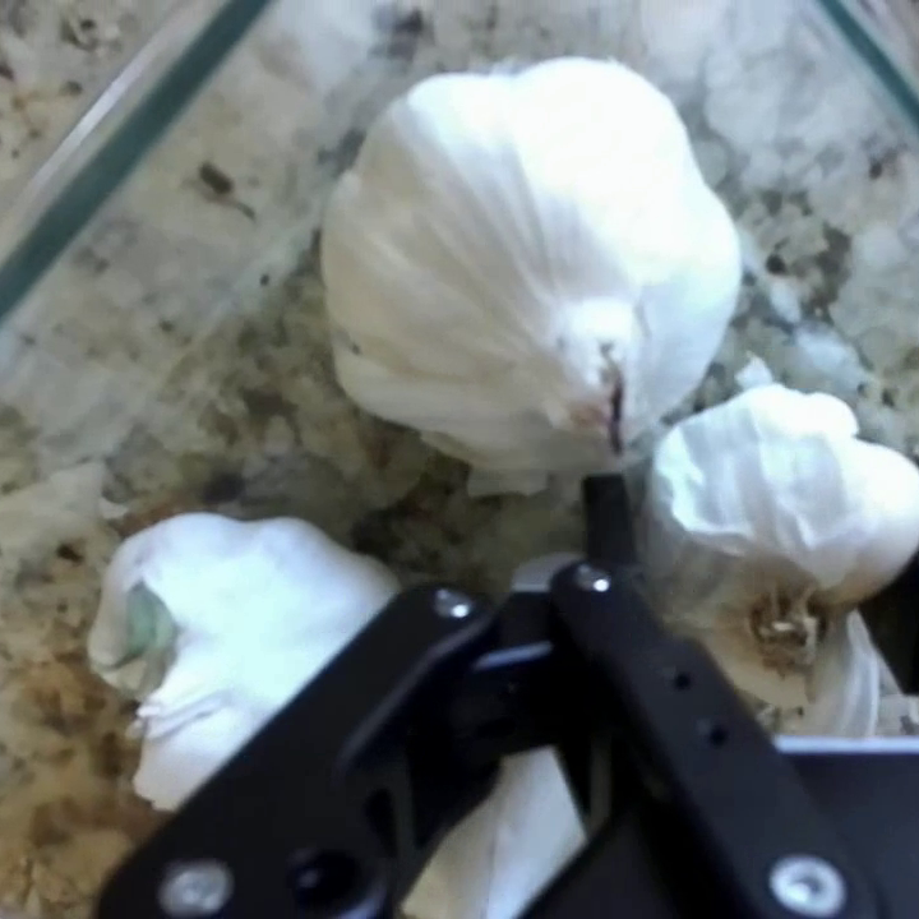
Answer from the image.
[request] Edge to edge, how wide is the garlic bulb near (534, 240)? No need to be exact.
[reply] Probably around 0.06 m.
